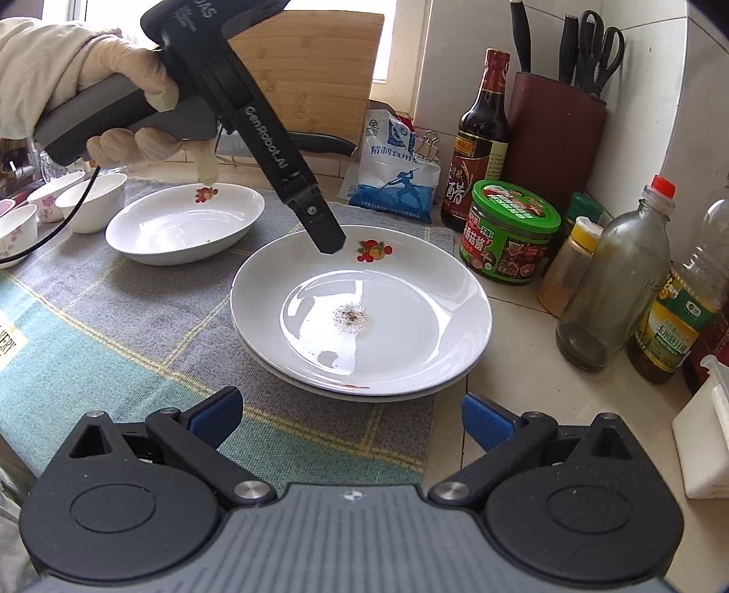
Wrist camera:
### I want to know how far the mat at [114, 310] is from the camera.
0.247 metres

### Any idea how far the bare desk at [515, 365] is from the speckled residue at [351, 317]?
0.135 metres

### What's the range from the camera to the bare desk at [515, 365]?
0.244 metres

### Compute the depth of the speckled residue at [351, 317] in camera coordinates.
0.254 metres

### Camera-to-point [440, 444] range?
0.191 metres

